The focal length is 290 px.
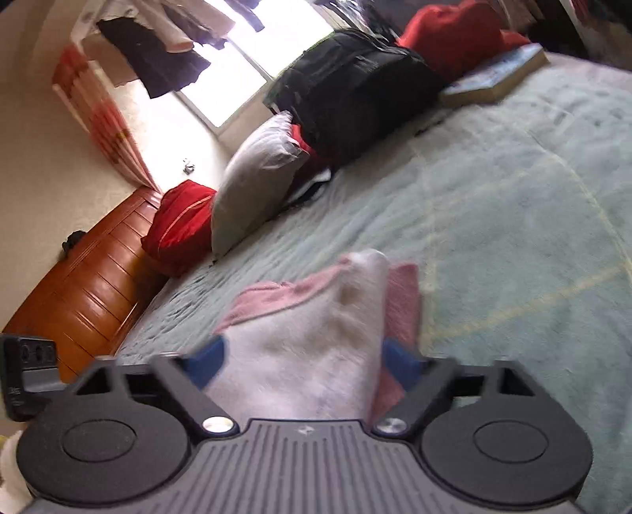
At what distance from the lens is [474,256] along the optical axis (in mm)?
198

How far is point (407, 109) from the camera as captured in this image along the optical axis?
55.0 centimetres

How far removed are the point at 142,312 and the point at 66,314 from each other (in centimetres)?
43.3

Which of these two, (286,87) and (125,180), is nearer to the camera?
(286,87)

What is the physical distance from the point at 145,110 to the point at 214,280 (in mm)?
2220

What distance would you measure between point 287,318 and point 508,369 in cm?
18.8

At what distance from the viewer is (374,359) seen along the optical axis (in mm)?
158

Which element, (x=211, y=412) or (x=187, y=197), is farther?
(x=187, y=197)

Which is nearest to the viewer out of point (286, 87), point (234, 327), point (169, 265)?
point (234, 327)

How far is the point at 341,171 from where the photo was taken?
0.636m

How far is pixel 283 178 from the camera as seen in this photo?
0.757m

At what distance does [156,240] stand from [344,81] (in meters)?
1.118

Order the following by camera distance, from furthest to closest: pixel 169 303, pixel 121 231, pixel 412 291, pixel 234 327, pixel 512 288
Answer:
pixel 121 231 > pixel 169 303 > pixel 234 327 > pixel 412 291 > pixel 512 288

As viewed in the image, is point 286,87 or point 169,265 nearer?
point 286,87

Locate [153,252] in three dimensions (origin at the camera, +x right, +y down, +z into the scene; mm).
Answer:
(-731, -89, 1276)

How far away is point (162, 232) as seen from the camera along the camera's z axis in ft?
4.145

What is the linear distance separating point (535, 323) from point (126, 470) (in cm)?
18.8

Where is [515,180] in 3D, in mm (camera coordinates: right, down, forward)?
(197, -85, 216)

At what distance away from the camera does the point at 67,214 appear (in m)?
1.276

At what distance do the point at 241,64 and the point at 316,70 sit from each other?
85.96 inches

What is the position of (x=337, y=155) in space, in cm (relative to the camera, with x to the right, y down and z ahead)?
(7.2, -26.6, 63.7)

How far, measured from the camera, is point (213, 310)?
0.550m

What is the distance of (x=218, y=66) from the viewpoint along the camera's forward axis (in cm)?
217.7
